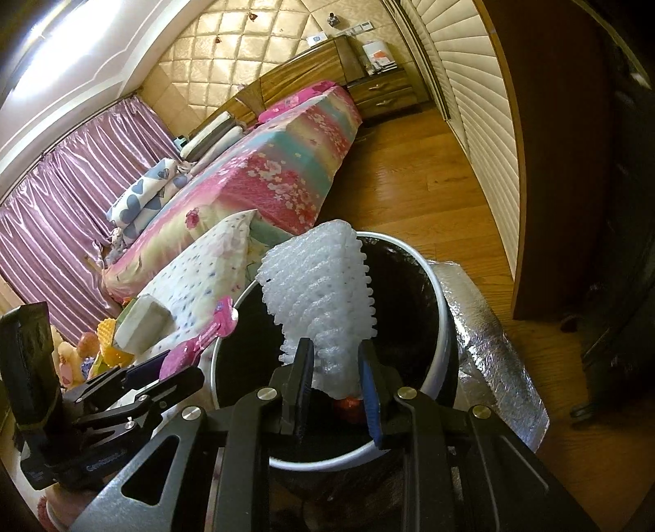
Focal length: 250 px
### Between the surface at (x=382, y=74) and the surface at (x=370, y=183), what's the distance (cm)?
I get 118.7 cm.

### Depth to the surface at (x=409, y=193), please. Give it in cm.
Approximately 103.0 cm.

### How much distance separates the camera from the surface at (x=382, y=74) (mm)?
The depth is 1484 mm.

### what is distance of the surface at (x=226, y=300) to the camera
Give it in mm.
It's roughly 172 mm from the lens.

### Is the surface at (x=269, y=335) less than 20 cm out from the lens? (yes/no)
No

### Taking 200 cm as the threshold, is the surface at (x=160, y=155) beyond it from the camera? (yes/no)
Yes

